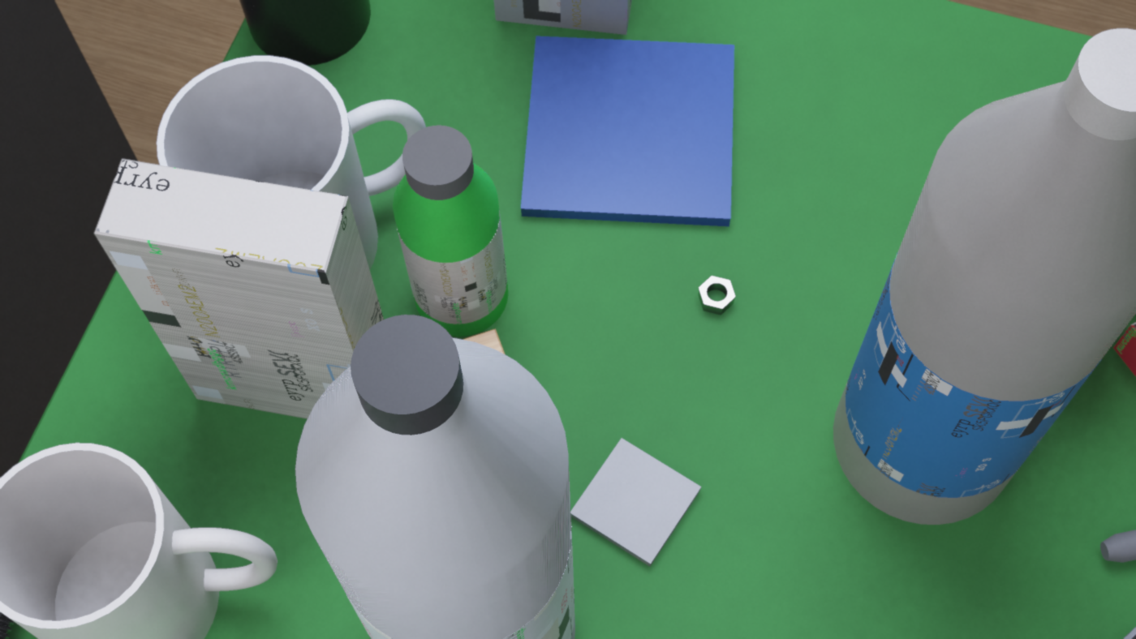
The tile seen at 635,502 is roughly 4.5 centimetres across.
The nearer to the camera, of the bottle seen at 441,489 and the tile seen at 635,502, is the bottle.
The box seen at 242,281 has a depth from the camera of 61.0 centimetres.
